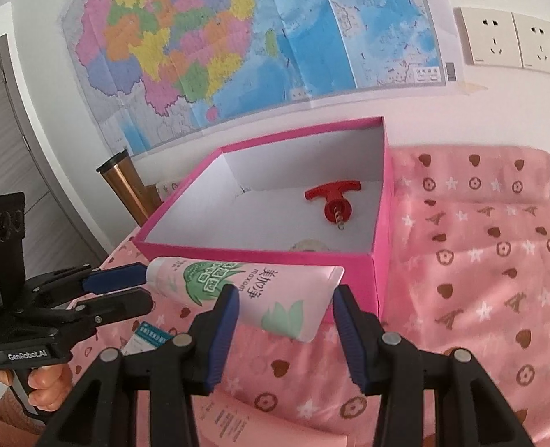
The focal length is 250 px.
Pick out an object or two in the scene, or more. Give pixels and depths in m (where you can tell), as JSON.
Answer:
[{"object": "copper-coloured cylinder", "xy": [125, 188], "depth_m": 0.498}, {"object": "red corkscrew", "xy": [333, 202], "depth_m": 0.317}, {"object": "box", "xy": [380, 266]}, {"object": "pink patterned bedding", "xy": [500, 299]}]

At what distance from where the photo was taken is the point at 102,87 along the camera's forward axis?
511mm

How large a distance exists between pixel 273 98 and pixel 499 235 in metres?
0.382

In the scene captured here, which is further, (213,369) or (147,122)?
(147,122)

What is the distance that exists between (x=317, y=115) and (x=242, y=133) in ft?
0.490

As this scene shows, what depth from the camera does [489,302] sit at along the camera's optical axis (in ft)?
0.529

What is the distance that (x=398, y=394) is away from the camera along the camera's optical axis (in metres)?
0.048

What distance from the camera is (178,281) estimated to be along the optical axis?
150mm

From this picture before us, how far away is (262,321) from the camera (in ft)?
0.388

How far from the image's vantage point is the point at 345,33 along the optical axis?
262mm

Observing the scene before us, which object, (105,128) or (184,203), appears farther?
(105,128)

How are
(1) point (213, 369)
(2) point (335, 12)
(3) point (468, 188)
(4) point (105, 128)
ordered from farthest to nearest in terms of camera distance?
(4) point (105, 128) → (3) point (468, 188) → (2) point (335, 12) → (1) point (213, 369)

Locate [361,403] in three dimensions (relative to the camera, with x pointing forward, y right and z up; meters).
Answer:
(0.153, 0.067, -0.141)

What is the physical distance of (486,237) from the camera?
21.7cm

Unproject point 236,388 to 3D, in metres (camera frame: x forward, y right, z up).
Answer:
(0.201, -0.037, -0.156)

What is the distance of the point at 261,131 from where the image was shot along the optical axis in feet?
1.411

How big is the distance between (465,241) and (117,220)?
127.0cm

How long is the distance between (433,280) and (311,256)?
0.144 metres
